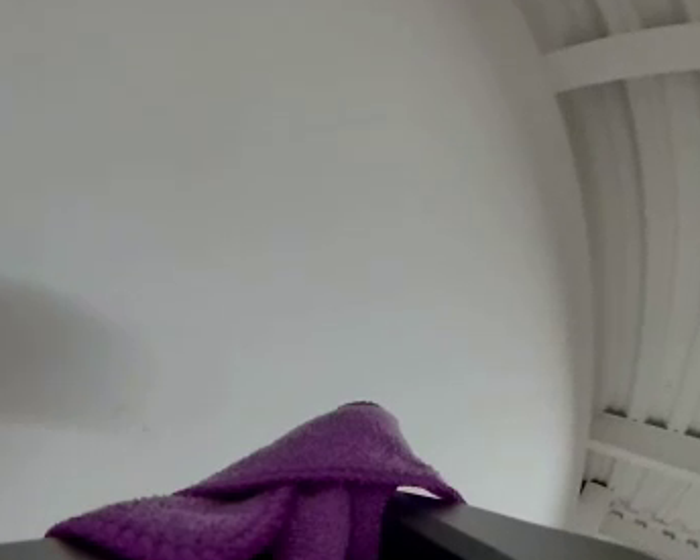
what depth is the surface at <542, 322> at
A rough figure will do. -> 60 centimetres
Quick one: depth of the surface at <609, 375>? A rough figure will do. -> 129 centimetres
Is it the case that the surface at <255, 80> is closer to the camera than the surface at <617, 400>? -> yes
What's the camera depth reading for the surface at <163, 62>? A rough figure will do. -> 21 centimetres
